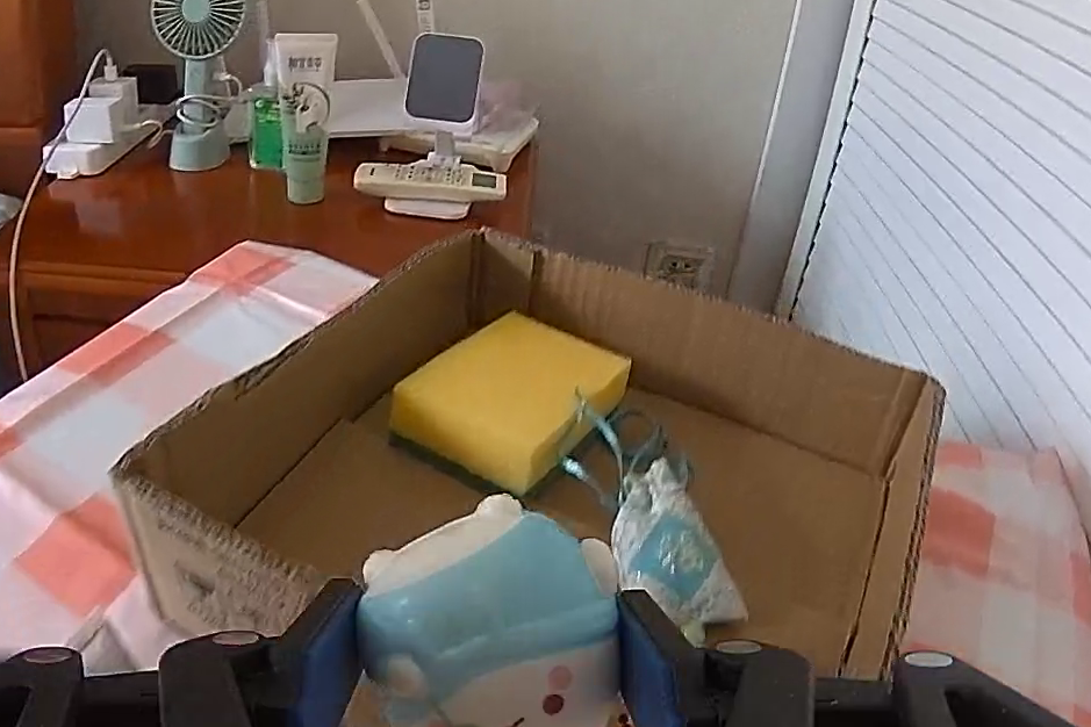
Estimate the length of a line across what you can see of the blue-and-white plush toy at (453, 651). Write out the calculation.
Actual size ≈ 3.7 cm
Edges: (362, 654), (617, 647)
Size in the image = sqrt((617 - 362)^2 + (654 - 647)^2) = 255 px
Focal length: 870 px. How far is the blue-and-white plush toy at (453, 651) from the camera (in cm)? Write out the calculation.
Distance = focal length * actual size / size in the image = 870 * 3.7 / 255 = 12.6 cm
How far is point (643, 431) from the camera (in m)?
0.409
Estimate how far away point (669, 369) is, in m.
0.429
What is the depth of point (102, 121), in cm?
75.0
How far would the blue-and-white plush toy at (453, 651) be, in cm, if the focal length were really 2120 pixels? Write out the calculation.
Distance = focal length * actual size / size in the image = 2120 * 3.7 / 255 = 30.8 cm
